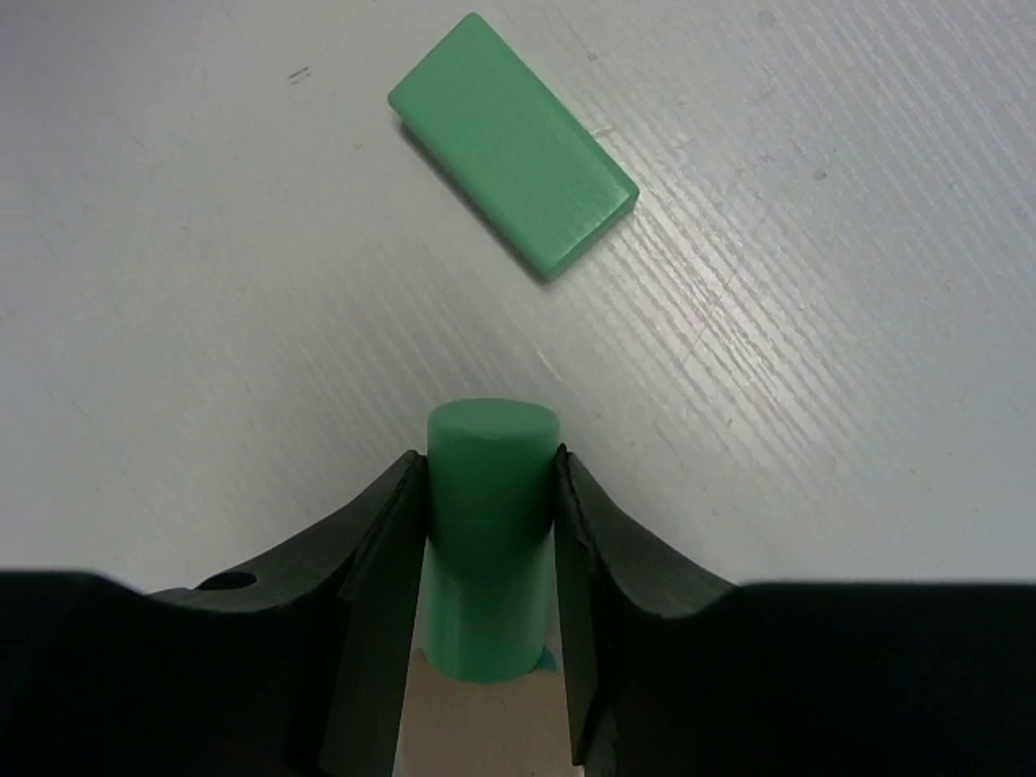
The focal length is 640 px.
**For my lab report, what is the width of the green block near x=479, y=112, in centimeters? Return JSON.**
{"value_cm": 3.0}

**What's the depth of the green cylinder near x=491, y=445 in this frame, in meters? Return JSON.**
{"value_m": 0.127}

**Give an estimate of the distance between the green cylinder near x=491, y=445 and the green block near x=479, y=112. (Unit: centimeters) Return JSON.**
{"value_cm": 8.1}

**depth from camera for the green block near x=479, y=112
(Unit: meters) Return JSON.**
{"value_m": 0.151}

